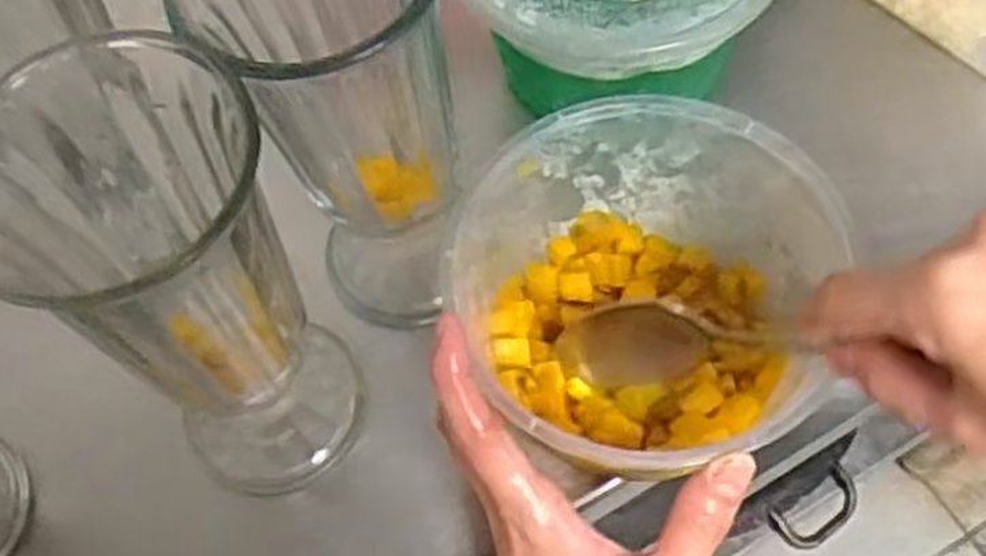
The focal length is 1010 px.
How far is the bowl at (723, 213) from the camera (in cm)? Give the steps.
Edge pixels: (441, 263), (855, 263)
Real size: about 15.9 cm
Size in pixels = 855 - 441 = 414 px
Depth = focal length * real size / size in pixels = 1010 * 15.9 / 414 = 38.8 cm
